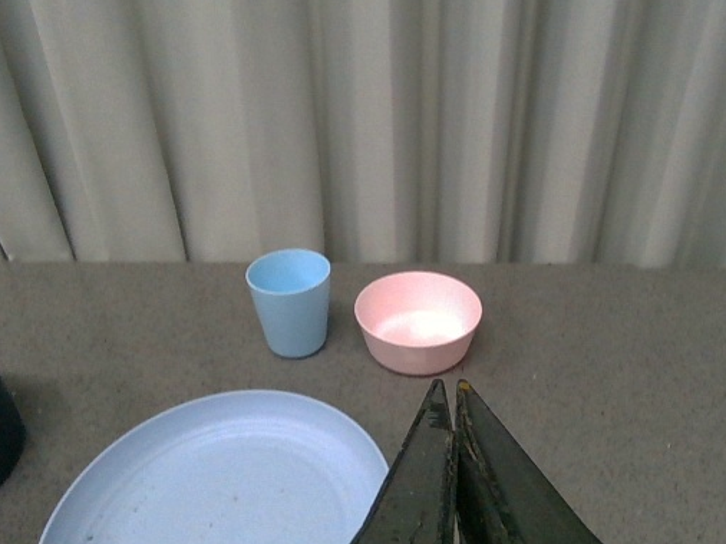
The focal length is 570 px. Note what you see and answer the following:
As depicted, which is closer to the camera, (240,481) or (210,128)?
(240,481)

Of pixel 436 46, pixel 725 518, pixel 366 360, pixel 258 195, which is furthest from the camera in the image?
pixel 258 195

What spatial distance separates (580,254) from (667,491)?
1.159 ft

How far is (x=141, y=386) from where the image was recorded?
52.6 centimetres

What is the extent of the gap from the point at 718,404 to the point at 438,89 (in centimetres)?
41.6

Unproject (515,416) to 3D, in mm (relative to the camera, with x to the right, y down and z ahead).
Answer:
(128, 121, 472)

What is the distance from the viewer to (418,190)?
2.247ft

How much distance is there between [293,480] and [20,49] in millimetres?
529

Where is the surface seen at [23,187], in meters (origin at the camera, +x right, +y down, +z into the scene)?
(-0.388, -0.097, 0.665)

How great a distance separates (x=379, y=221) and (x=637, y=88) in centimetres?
32.7

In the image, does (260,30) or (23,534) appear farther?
(260,30)

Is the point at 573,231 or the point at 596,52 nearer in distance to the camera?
the point at 596,52

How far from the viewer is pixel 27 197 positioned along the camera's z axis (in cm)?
67.4

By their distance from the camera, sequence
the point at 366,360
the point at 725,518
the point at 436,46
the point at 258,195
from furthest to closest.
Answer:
the point at 258,195, the point at 436,46, the point at 366,360, the point at 725,518

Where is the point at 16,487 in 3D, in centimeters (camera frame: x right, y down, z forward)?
(-25.8, 16.0, 43.6)

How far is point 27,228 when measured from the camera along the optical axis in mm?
698

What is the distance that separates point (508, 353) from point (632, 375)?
11.2 centimetres

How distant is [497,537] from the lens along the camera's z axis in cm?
6.8

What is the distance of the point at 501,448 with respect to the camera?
0.080m

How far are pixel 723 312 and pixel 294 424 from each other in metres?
0.465

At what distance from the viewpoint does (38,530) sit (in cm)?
40.3

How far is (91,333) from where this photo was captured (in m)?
0.600

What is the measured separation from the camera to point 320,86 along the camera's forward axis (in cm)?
62.9
